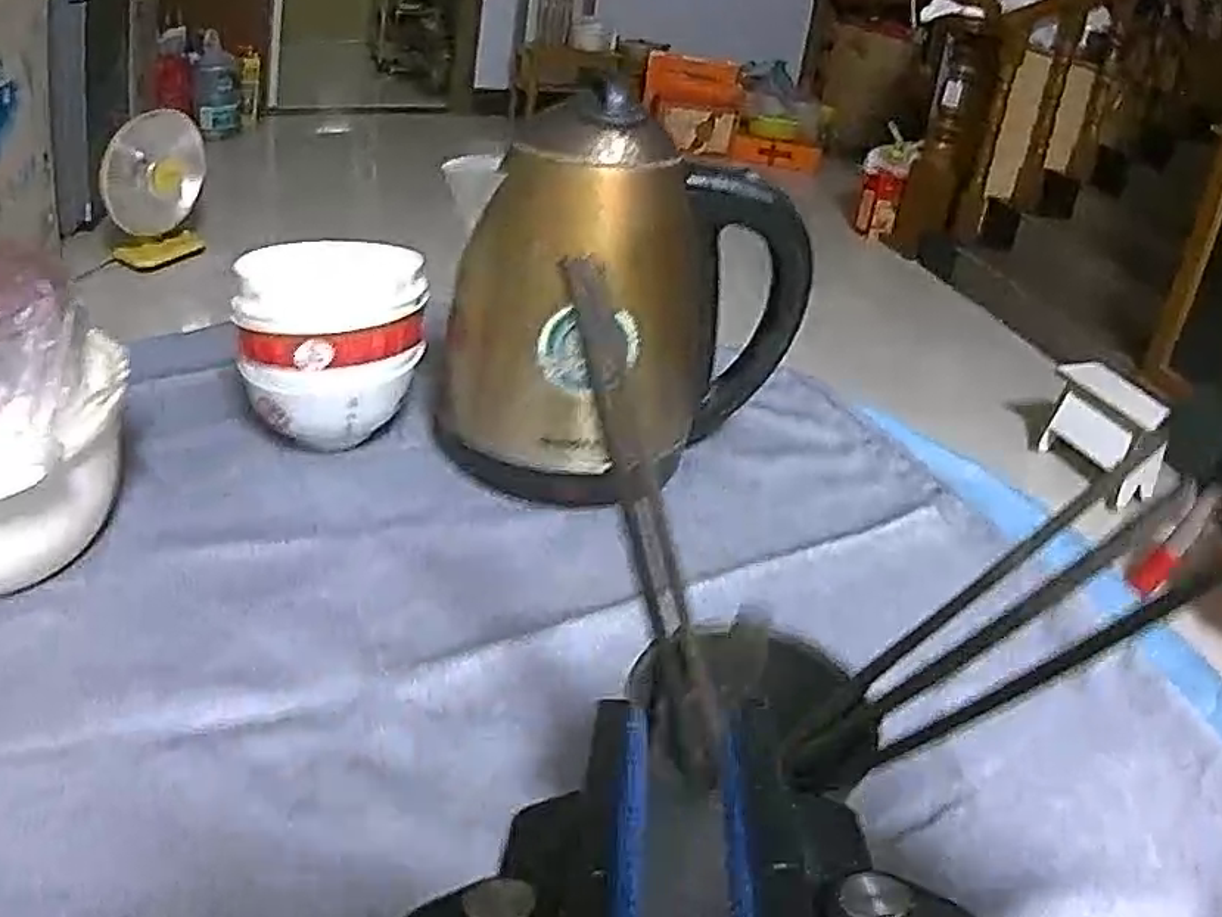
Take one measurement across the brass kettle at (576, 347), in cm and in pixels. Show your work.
Real size ≈ 22.0 cm
Edges: (485, 481), (704, 163)
Size in the image = √((704 - 485)² + (481 - 163)²) = 386 px
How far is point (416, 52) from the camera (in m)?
4.35
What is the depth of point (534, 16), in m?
4.01
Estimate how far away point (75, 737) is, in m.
0.32
